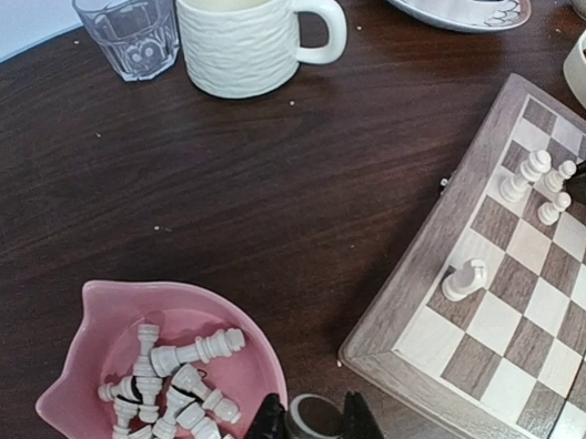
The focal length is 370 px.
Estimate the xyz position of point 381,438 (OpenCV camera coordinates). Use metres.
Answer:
(0.018, 0.047, 0.069)

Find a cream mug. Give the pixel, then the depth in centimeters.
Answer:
(239,22), 22.7 centimeters

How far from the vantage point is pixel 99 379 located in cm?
19.4

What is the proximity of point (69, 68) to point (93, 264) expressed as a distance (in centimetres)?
23.0

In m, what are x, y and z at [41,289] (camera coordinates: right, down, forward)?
(-0.188, 0.052, 0.233)

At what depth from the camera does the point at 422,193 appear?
26.0 cm

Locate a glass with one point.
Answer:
(128,18)

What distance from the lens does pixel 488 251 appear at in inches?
8.49

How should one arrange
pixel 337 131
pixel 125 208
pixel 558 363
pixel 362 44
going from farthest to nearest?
pixel 362 44 → pixel 337 131 → pixel 125 208 → pixel 558 363

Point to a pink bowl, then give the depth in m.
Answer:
(89, 345), 0.187 m

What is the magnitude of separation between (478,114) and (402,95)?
7.1 cm

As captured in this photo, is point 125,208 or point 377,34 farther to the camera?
point 377,34

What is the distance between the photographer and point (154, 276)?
0.238 meters

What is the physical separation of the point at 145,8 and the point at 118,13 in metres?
0.023

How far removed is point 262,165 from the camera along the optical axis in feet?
0.888

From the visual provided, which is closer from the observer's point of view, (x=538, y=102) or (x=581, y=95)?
(x=538, y=102)

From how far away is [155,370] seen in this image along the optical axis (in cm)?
18.9

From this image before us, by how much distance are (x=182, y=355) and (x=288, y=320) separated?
68 mm

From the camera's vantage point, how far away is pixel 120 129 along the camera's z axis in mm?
288

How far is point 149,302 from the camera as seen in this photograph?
0.204 m
